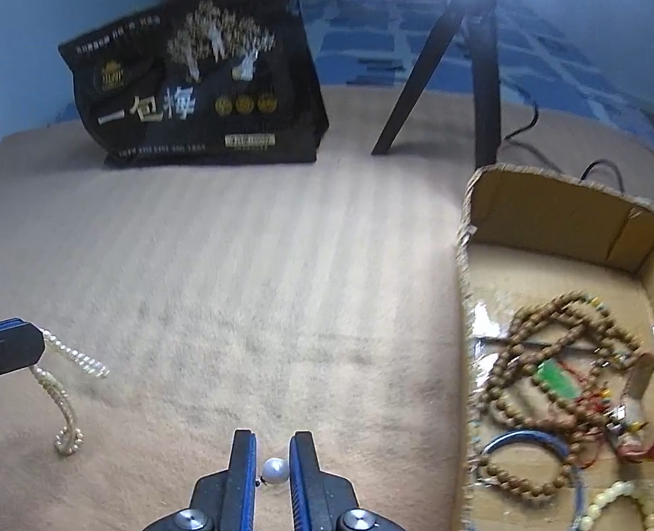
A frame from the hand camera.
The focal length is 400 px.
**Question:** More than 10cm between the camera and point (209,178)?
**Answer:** yes

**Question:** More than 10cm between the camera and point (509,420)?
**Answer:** yes

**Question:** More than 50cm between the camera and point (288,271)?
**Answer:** no

